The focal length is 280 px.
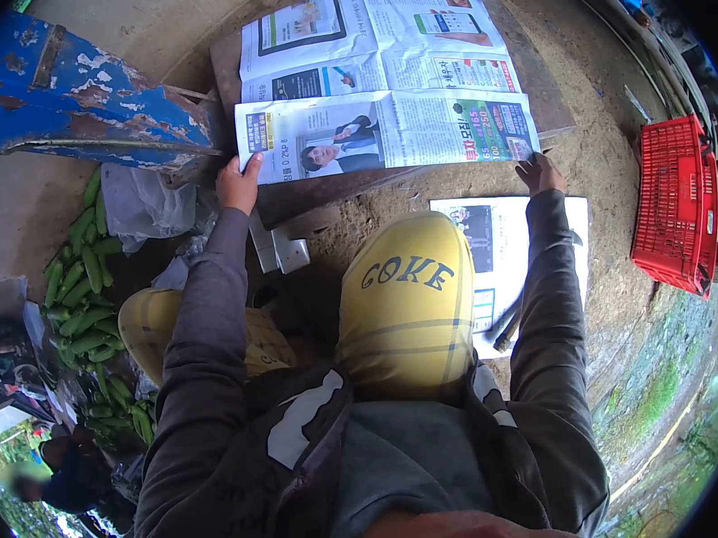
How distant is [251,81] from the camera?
1.349ft

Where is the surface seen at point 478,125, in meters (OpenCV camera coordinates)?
(0.215, -0.252, 0.407)

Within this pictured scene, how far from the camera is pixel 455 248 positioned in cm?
24.0

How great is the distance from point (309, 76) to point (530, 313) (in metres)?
0.541

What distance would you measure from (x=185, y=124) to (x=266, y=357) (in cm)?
41.9

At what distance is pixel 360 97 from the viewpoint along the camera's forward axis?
409mm

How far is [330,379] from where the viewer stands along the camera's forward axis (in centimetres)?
31.8

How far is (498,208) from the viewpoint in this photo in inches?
24.54

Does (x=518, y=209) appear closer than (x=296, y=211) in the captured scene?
No

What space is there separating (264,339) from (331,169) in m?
0.340

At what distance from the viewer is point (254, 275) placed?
67.1 cm

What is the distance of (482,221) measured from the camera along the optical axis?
636mm

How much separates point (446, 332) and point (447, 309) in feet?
0.082

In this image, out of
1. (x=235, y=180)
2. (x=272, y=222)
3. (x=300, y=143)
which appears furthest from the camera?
(x=272, y=222)

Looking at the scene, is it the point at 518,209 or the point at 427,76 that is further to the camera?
the point at 518,209

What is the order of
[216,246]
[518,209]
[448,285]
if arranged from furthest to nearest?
[518,209]
[216,246]
[448,285]

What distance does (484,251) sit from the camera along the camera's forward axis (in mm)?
651

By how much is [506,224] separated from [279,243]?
569 mm

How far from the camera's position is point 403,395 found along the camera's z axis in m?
0.285

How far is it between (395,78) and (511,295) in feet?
1.950

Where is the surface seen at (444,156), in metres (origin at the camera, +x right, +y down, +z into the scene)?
(0.141, -0.182, 0.408)

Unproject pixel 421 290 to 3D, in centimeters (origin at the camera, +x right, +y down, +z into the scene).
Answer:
(5.5, 1.8, 23.6)
